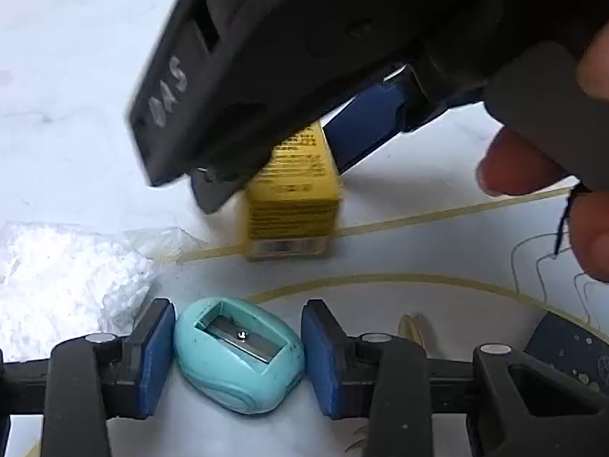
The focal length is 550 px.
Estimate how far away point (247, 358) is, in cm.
14.0
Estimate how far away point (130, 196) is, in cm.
21.1
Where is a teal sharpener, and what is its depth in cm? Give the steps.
Location: (241, 356)
Edges: (179, 315), (291, 390)
Size in the image = √((291 - 179)² + (390 - 315)²) = 135 px
Physical size ≈ 3.7 cm
Distance from the camera = focal length × physical size / size in the image = 550 × 3.7 / 135 = 15.1 cm
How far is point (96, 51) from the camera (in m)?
0.286
